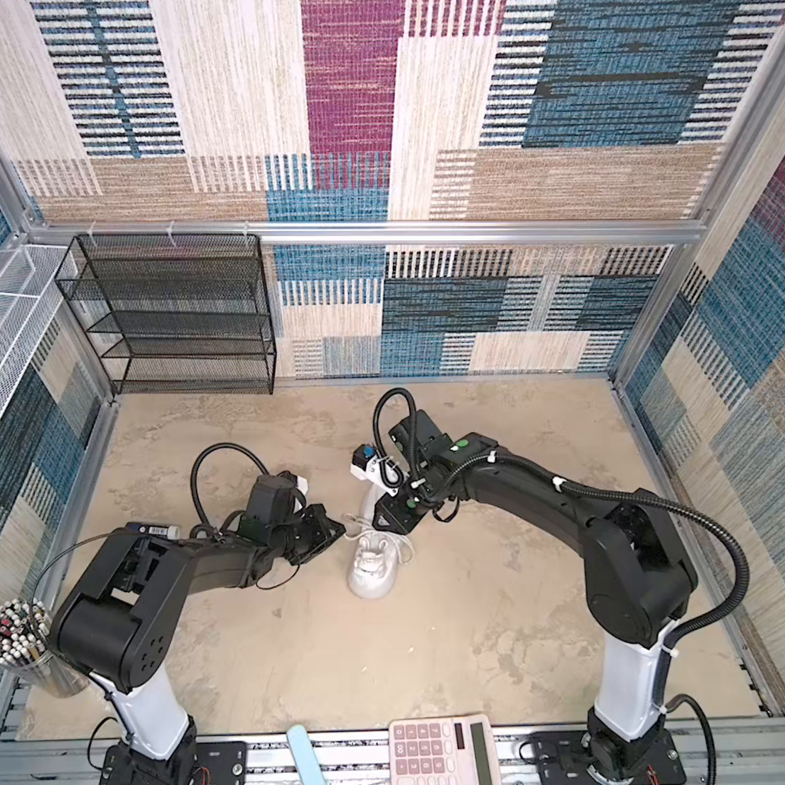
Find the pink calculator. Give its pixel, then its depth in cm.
(456, 756), 73.9 cm
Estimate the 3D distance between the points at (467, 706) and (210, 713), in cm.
38.5
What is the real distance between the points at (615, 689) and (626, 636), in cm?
14.1
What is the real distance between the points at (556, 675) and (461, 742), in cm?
19.3
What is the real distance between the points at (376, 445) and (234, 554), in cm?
28.3
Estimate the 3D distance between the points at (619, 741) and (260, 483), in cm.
55.9
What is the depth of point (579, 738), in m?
0.77
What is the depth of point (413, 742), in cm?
75.9
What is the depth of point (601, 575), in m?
0.51
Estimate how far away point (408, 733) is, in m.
0.77
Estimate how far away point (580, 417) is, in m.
1.15
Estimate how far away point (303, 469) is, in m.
1.08
